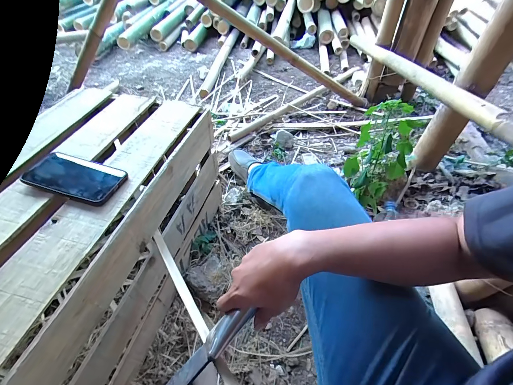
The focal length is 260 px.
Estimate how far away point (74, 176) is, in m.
0.444
